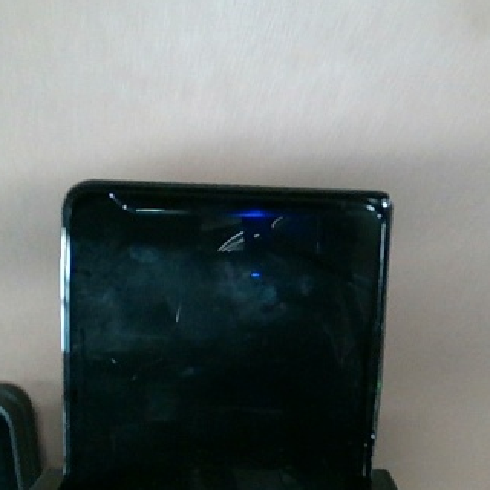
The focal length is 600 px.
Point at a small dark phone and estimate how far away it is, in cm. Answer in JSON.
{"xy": [224, 307], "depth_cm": 12.0}
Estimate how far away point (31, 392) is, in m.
0.195
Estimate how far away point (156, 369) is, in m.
0.122
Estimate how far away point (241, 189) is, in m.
0.119
